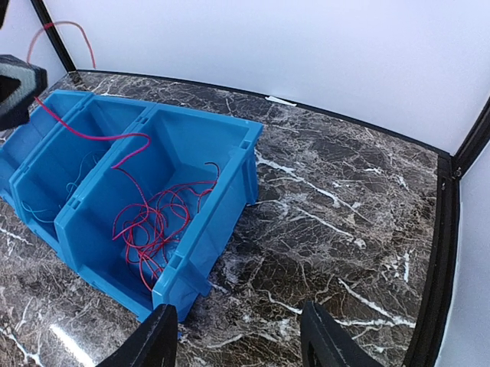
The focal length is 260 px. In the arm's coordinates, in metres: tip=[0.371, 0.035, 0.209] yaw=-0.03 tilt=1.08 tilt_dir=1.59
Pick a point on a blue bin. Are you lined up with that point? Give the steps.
Blue bin: at (189, 138)
Going straight down, the gripper lands at: (256, 339)
Gap right in the picture ≈ -0.079 m
Gap up in the picture ≈ 0.241 m
Picture right, in the arm's axes = (cos(yaw), sin(yaw)) = (cos(-0.03), sin(-0.03)) = (1.000, -0.030)
Picture up, in the arm's axes = (-sin(yaw), cos(yaw)) = (0.030, 1.000)
Move = gap right × picture right + gap up × picture up = -0.079 × (1.000, -0.030) + 0.241 × (0.030, 1.000) = (-0.072, 0.243) m
New position = tip + move = (0.371, 0.035) + (-0.072, 0.243) = (0.299, 0.278) m
Length of the move = √((-0.072)² + 0.243²) = 0.253 m
Lined up (within 0.02 m)? 0.253 ≥ 0.02, so no
